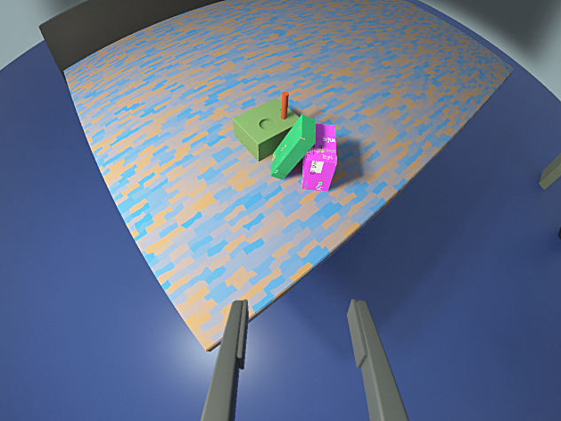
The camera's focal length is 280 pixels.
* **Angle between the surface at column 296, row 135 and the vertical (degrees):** 23 deg
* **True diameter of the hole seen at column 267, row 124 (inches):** 1 inch
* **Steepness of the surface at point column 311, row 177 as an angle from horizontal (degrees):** 90 deg
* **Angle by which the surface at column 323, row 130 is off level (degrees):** 0 deg
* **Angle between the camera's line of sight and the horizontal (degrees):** 61 deg
